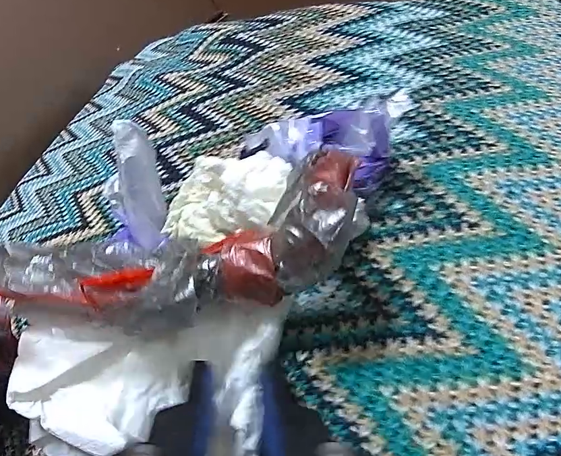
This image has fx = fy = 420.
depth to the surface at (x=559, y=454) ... 78 millimetres
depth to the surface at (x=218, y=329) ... 120 millimetres
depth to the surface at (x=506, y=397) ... 95 millimetres
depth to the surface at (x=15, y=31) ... 371 millimetres
